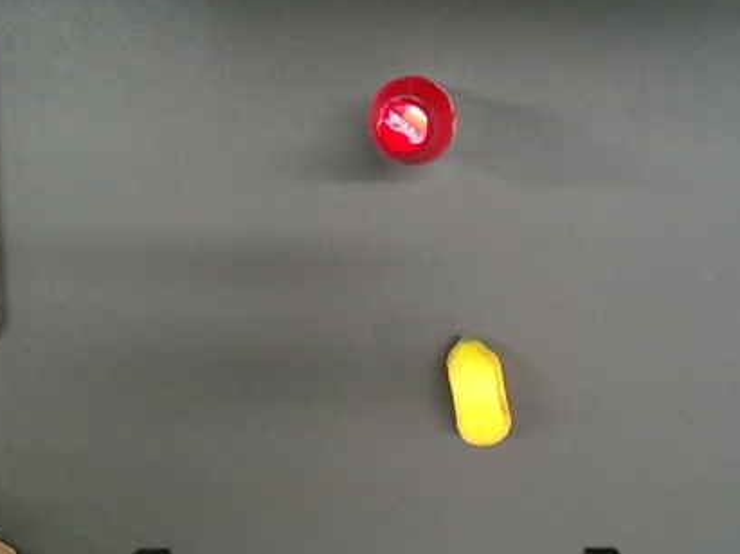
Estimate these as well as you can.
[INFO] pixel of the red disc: column 415, row 119
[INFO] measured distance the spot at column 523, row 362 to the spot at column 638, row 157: 179 mm
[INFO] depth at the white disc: Not in this picture
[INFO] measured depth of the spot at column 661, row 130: 498 mm
